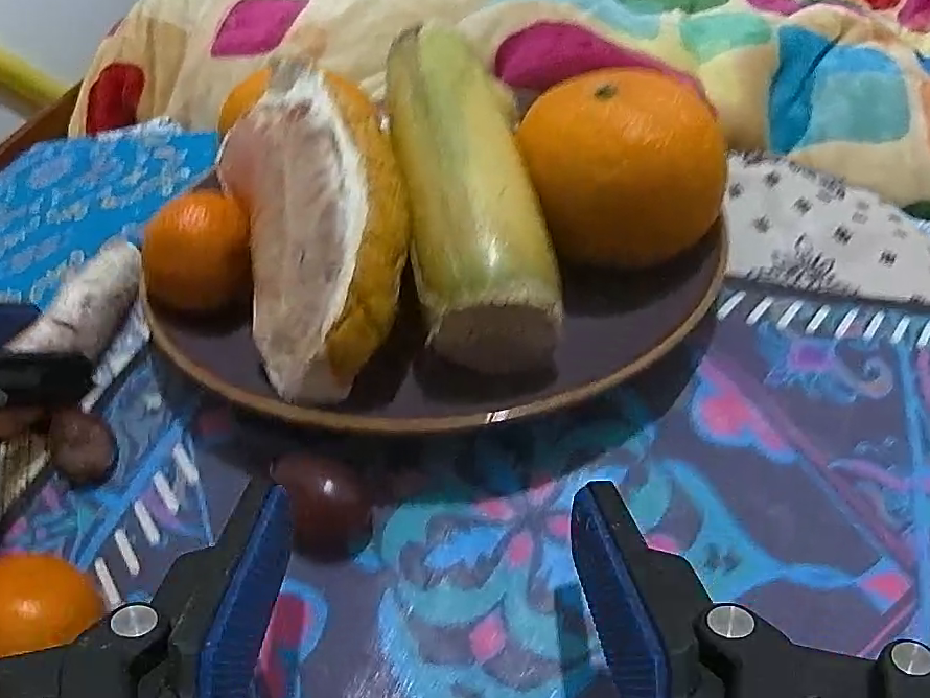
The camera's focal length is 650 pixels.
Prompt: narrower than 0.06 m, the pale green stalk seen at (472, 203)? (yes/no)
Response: yes

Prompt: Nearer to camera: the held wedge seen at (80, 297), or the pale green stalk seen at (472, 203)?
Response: pale green stalk

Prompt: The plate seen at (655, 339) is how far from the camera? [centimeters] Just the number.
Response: 15.3

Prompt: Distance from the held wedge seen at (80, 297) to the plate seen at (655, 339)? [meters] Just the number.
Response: 0.175

